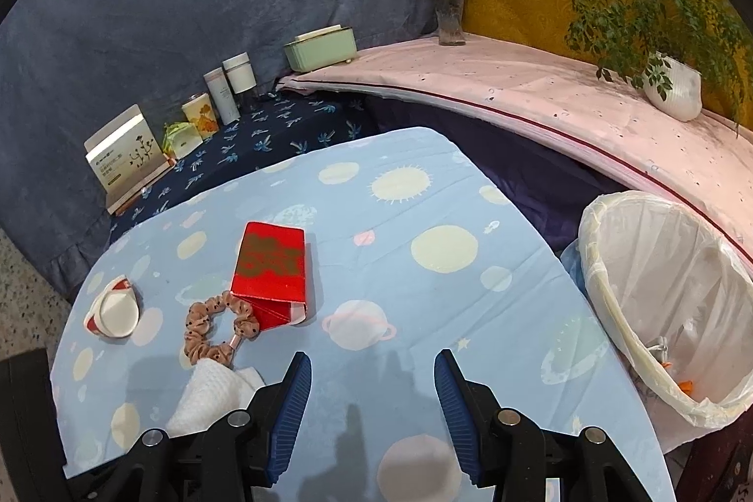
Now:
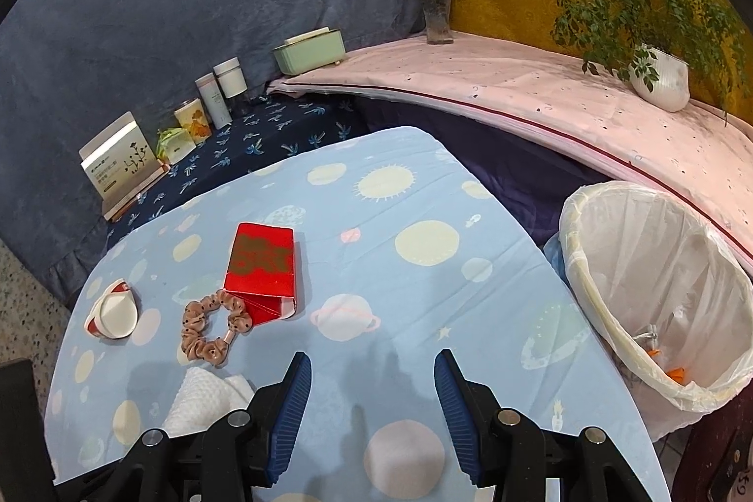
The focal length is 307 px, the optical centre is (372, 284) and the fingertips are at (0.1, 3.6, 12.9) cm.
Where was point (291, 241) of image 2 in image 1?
[302, 242]
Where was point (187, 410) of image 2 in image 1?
[188, 411]
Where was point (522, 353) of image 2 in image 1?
[542, 367]
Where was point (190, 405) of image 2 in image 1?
[193, 406]
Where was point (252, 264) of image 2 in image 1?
[261, 266]
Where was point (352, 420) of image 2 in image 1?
[365, 432]
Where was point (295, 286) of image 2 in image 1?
[306, 290]
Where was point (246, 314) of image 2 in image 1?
[253, 318]
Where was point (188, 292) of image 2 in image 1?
[192, 291]
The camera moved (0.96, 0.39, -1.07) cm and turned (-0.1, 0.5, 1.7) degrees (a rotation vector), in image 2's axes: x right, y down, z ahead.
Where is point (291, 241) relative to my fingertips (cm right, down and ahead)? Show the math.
Match in image 1: (302, 242)
Lens distortion: small
With the camera's turn undone = (302, 242) rotated by (0.1, -0.5, -1.7) degrees = (298, 244)
Shift in x = 298 - 291 = 7 px, too small to triangulate
Depth by eye ~ 26.6 cm
Right of the camera ~ -7.2 cm
Down from the camera ~ -3.8 cm
Offset = (right, down, depth) - fingertips = (-7.2, -3.8, 26.6) - (0.1, 3.6, 12.9) = (-7.3, -7.4, 13.7) cm
Would the fingertips close on that exact spot? no
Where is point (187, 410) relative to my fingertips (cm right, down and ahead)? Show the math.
Match in image 1: (188, 411)
Lens distortion: too large to triangulate
Depth by eye ~ 15.3 cm
Right of the camera ~ -11.5 cm
Down from the camera ~ 7.8 cm
Offset = (right, down, depth) - fingertips = (-11.5, 7.8, 15.3) - (0.1, 3.6, 12.9) = (-11.6, 4.2, 2.4) cm
Would the fingertips close on that exact spot? no
